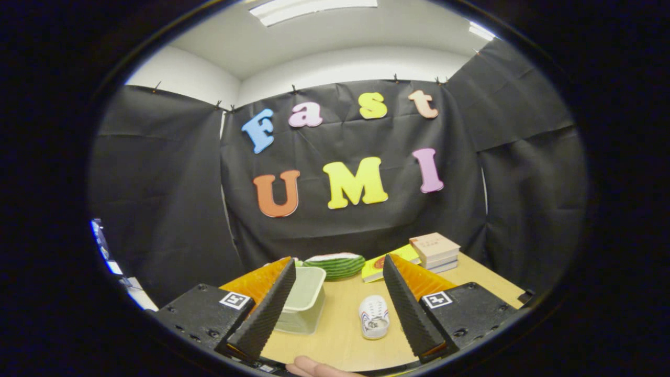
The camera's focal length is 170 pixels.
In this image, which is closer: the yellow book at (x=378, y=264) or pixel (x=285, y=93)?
the yellow book at (x=378, y=264)
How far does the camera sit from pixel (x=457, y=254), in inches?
21.6 in
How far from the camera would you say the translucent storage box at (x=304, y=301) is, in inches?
19.8 in
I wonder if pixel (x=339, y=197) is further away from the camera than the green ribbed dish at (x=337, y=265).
yes
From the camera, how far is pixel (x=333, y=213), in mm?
989 mm
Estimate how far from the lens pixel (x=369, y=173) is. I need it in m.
0.987 m
